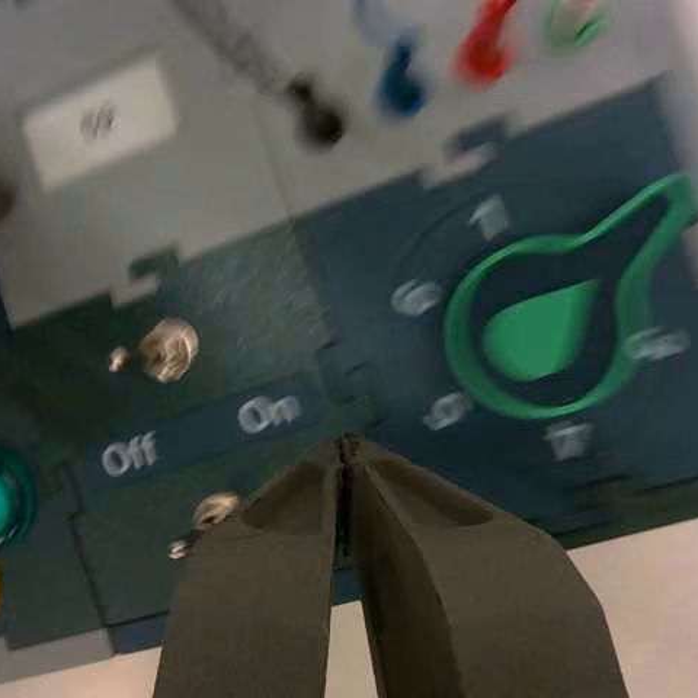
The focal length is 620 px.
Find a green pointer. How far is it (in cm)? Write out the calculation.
Location: (544, 319)
Endpoints: (552, 235), (618, 389)
Size in the image = √((618 - 552)² + (389 - 235)²) = 168 px
Actual size ≈ 3.9 cm
Distance from the camera = focal length × actual size / size in the image = 620 × 3.9 / 168 = 14.4 cm
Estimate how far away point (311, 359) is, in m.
0.18
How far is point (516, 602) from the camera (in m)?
0.07
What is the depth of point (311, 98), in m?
0.17
